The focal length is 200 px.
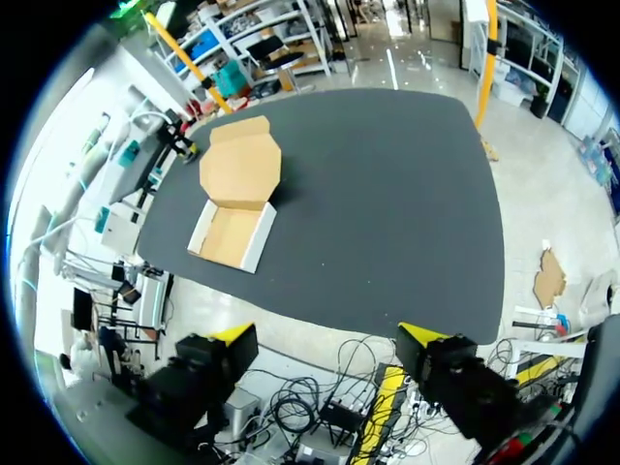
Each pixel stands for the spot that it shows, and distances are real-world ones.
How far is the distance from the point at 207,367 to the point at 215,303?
146.8 centimetres

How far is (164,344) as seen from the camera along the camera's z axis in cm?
131.0

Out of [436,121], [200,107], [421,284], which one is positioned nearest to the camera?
[421,284]

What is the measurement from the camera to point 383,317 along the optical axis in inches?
12.13

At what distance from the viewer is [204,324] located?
1250 millimetres

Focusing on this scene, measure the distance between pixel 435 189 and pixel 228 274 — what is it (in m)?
0.473

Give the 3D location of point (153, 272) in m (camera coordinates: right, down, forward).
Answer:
(-1.584, 0.222, 1.382)

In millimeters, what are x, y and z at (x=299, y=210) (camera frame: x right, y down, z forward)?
(-50, -78, 411)

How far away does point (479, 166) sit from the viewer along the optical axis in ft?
1.115

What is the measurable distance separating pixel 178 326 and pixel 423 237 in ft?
6.109

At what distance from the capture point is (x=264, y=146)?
0.352m

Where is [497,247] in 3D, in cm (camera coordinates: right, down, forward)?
(33.1, -0.2, 28.4)

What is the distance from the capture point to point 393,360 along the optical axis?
2.906 feet

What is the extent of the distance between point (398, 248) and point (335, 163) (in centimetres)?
23.7

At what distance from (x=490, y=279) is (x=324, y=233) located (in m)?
0.330

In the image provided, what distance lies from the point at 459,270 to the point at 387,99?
1.726 feet

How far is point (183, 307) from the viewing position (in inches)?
53.42

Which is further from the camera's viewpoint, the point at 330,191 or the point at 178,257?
the point at 178,257

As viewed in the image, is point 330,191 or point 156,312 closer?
point 330,191

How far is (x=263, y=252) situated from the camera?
0.403 meters

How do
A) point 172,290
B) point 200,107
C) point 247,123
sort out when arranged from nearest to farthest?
point 247,123, point 172,290, point 200,107

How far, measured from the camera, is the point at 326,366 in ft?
3.140

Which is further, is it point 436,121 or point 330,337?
point 330,337
